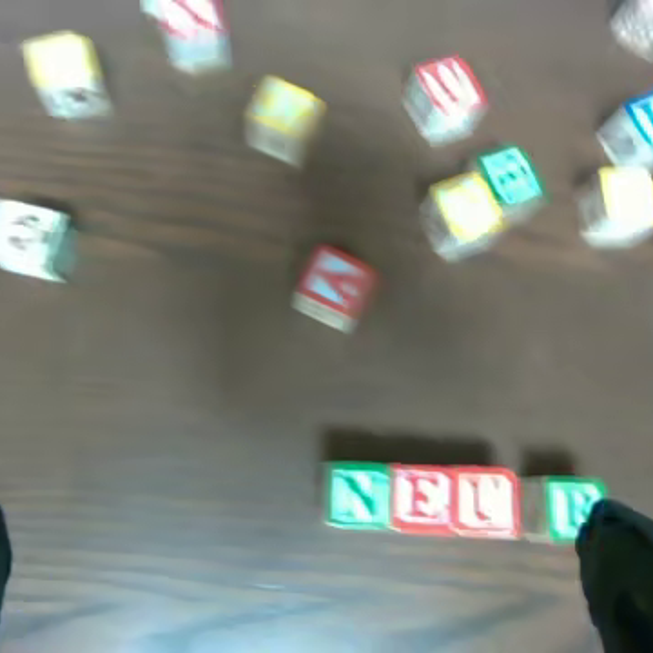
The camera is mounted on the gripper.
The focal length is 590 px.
- Would pushing the J-marked block located at [287, 109] toward the soccer-ball block located at [60, 60] send it rightward in this image?
[A] yes
[B] no
- [B]
- To lose sight of the soccer-ball block located at [60, 60] as quickly as possible by panning, which way should the camera go, right or left?
[A] right
[B] left
- [A]
